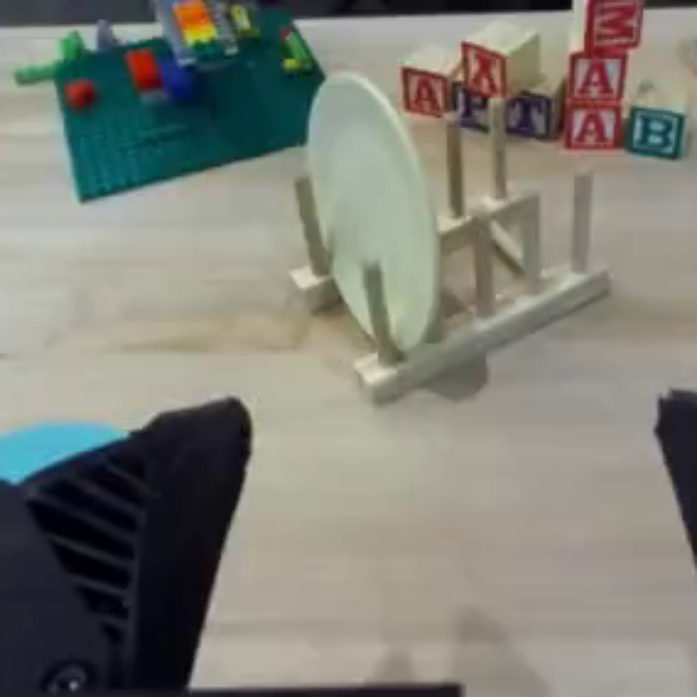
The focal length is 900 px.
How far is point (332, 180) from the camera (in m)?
0.391
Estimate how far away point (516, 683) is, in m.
0.304
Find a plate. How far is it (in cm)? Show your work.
Location: (369, 177)
Edges: (340, 74), (409, 350)
Size in the image = √((409 − 340)² + (350 − 74)²) = 284 px
Actual size ≈ 11.3 cm
Distance from the camera = focal length × actual size ÷ size in the image = 900 × 11.3 ÷ 284 = 35.8 cm
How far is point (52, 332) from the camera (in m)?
0.425
